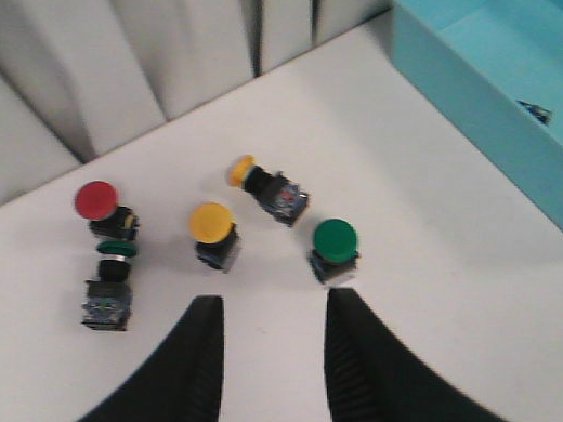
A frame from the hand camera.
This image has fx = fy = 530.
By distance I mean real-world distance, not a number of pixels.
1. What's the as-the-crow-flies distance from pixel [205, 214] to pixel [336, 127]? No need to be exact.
20 cm.
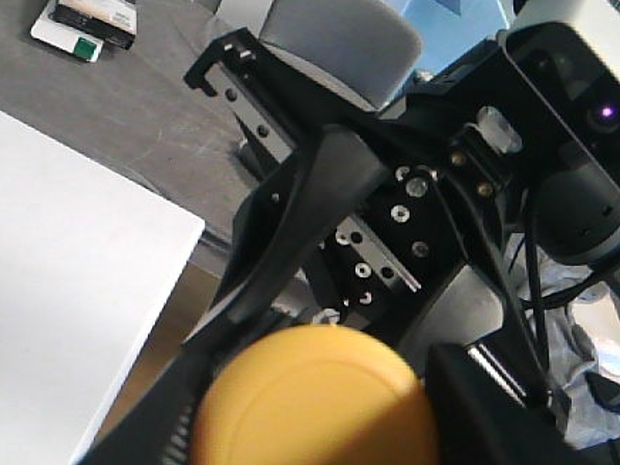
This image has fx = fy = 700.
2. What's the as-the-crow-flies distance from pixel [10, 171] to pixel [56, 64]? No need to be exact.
33 cm.
